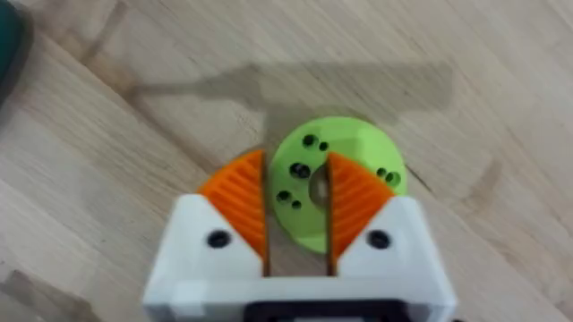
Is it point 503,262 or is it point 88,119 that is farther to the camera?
point 503,262

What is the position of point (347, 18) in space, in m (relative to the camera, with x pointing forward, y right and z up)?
(0.207, 0.036, 0.088)

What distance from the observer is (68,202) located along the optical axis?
0.699ft

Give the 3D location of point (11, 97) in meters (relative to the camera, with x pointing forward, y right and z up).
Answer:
(0.202, -0.172, 0.036)

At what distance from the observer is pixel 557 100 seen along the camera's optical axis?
223mm

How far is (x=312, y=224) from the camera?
205 mm

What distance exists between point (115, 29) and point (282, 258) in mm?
182

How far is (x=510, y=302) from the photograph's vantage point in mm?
244

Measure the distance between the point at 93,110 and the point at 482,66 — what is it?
0.253m

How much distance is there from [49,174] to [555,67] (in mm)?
341

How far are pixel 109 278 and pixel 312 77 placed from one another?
7.56 inches

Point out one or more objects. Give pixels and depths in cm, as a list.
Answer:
- lime-green vegetable (358, 152): 20.0 cm

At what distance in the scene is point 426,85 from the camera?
21.6 centimetres

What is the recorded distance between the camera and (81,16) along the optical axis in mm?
198

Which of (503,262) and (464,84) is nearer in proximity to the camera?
(464,84)

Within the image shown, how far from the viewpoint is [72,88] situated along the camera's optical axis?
0.666 feet

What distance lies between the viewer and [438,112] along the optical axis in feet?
0.720
